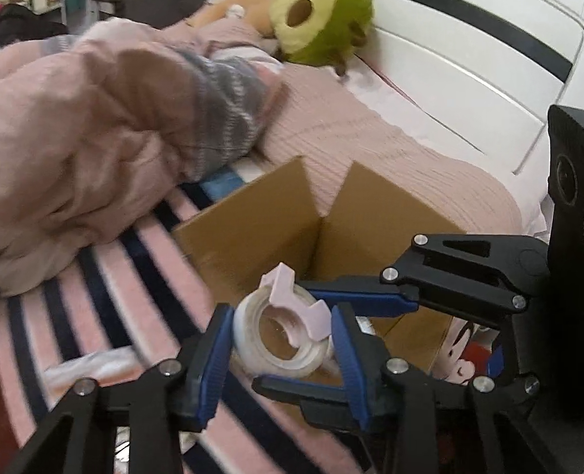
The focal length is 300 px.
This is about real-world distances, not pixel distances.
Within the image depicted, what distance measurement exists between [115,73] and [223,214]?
25.4 centimetres

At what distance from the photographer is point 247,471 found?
21.9 cm

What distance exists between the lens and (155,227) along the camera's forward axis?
399 millimetres

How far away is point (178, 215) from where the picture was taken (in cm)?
42.2

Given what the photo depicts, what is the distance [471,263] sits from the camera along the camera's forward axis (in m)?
0.12

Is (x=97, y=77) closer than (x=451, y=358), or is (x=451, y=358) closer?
(x=97, y=77)

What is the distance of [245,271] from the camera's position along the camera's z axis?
243 mm

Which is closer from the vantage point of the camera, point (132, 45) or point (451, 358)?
point (132, 45)

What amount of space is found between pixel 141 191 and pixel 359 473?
436mm

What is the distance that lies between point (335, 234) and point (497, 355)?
22.0cm

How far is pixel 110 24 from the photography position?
1.110 ft

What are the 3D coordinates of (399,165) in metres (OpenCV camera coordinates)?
(0.176, -0.115, 0.453)

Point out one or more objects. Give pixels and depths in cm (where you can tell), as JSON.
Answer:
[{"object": "avocado plush", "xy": [318, 21], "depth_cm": 53.0}, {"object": "bunched pink duvet", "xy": [65, 147], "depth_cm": 24.9}, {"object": "striped blanket", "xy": [89, 341], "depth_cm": 27.0}, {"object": "small clear tape roll", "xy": [269, 344]}, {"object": "open cardboard box", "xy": [255, 235], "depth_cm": 24.7}, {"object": "white headboard", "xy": [478, 50], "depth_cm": 46.6}]

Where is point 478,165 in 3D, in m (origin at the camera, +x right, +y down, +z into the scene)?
(0.344, -0.130, 0.458)

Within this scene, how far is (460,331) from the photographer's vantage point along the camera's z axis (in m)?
0.35

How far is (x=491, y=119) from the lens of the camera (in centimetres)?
51.7

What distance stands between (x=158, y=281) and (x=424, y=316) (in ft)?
0.99

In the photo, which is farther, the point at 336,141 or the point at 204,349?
the point at 336,141
